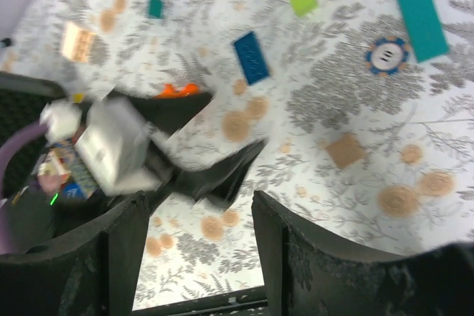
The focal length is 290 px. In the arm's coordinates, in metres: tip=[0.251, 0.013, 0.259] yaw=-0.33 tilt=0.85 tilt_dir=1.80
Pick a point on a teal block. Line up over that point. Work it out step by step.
Teal block: at (422, 23)
Going straight down, the gripper lands at: (306, 143)
Offset right in the image ~ 0.105 m
Offset up in the image ~ 0.128 m
Image right, in the arm's axes = (cos(yaw), sin(yaw)) = (cos(-0.33), sin(-0.33)) = (0.946, -0.324)
Image up, in the arm's axes = (-sin(yaw), cos(yaw)) = (0.324, 0.946)
Move = offset right * image right + offset up * image up = 0.105 * (0.946, -0.324) + 0.128 * (0.324, 0.946) = (0.141, 0.087) m
Goal = tip + move = (0.251, 0.013) + (0.141, 0.087) = (0.392, 0.100) m
Distance to move = sqrt(0.141**2 + 0.087**2) = 0.166 m
Lined up before moving (within 0.02 m)? 0.166 >= 0.02, so no
